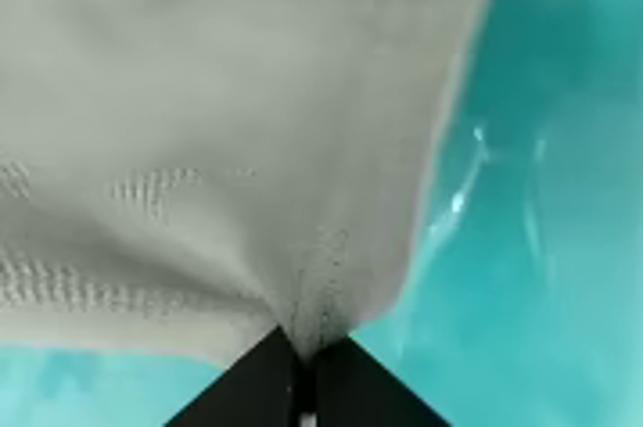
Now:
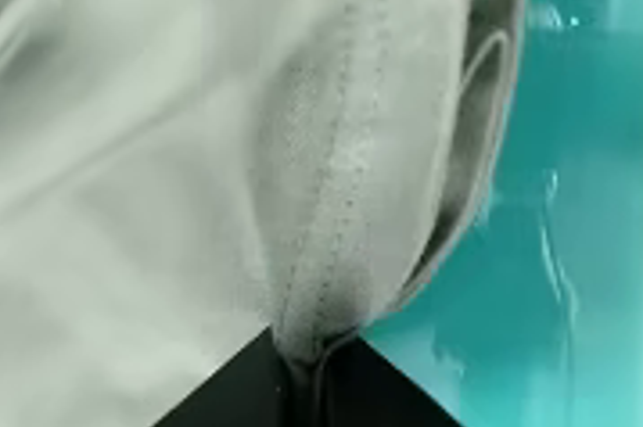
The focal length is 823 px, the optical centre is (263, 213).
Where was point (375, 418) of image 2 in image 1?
on the gripper
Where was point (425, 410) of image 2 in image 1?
on the gripper
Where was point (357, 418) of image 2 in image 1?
on the gripper
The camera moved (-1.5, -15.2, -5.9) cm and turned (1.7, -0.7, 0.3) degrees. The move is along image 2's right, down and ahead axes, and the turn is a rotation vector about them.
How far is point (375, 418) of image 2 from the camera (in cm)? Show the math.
Same point in image 1: it moves with the camera, so can't triangulate
Depth by eye ≈ 11.8 cm
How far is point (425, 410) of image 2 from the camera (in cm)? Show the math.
Same point in image 1: it moves with the camera, so can't triangulate
Depth by eye ≈ 12.2 cm
